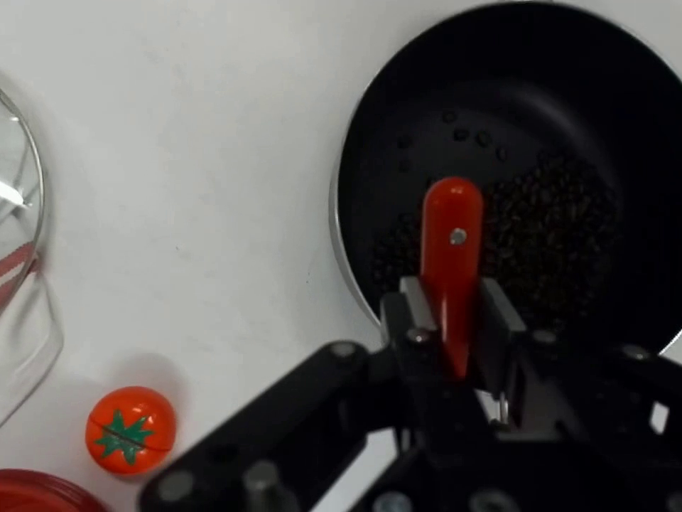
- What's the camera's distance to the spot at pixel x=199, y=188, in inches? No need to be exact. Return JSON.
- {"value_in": 16}
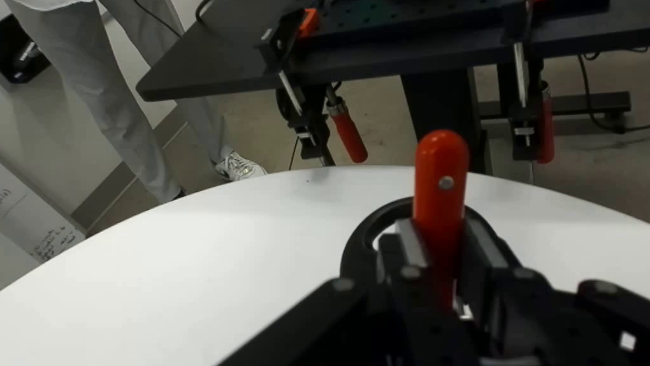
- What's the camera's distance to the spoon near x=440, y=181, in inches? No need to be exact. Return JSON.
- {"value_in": 6}
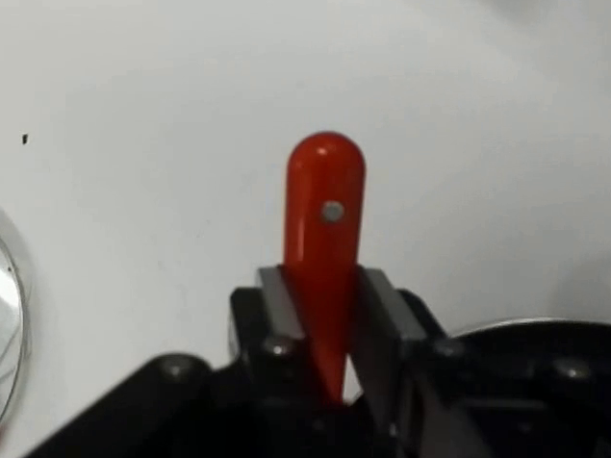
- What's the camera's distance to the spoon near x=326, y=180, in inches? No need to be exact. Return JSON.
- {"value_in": 6}
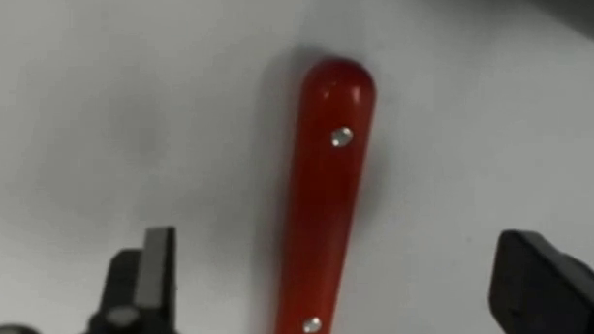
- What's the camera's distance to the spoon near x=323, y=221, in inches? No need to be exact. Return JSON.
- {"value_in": 7}
